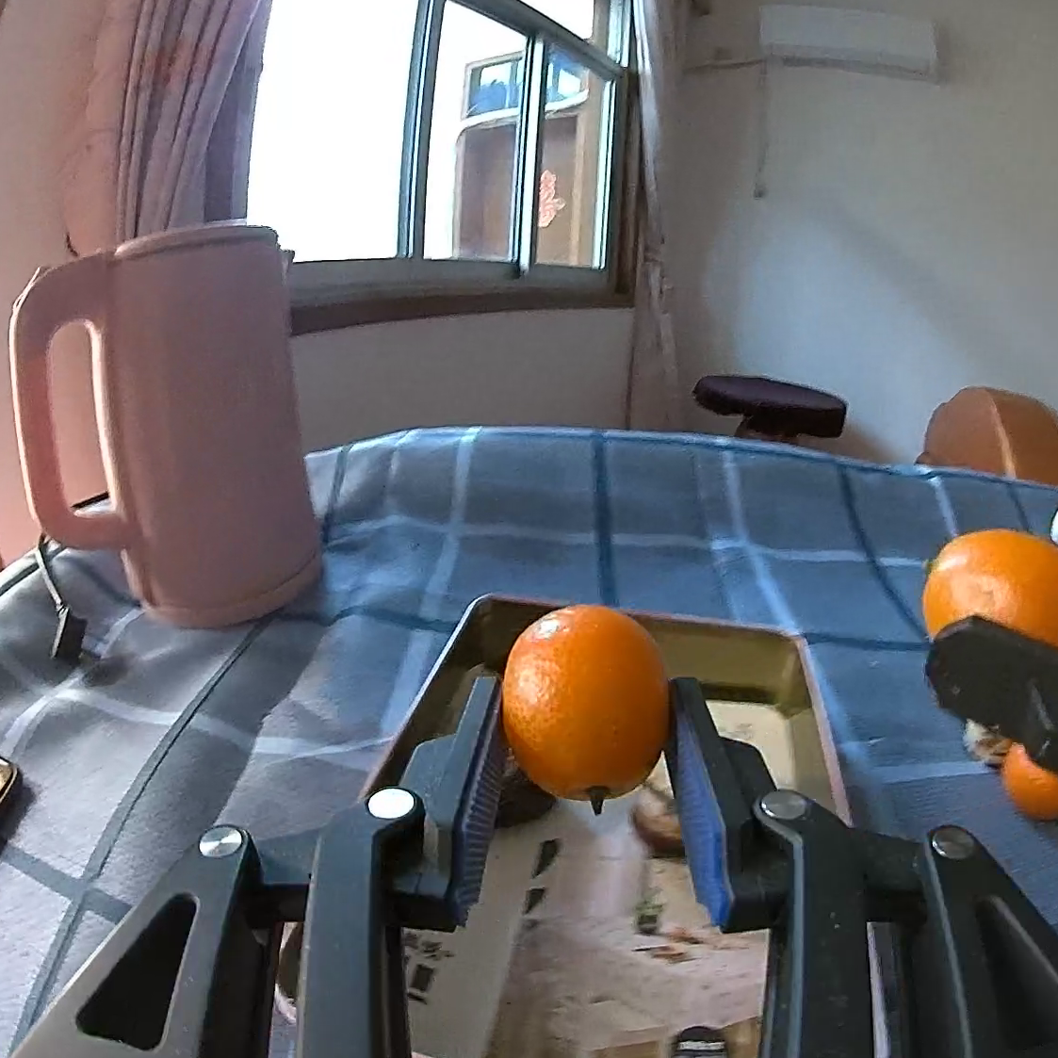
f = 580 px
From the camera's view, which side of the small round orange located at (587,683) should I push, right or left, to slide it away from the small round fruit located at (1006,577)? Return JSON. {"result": "right"}
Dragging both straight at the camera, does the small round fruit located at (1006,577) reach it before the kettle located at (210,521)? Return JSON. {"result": "yes"}
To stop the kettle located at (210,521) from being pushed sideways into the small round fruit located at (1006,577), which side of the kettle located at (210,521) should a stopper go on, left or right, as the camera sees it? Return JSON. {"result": "right"}
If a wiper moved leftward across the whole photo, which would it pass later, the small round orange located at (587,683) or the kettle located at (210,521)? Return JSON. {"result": "the kettle"}
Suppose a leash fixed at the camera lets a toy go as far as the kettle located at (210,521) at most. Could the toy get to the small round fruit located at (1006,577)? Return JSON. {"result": "yes"}
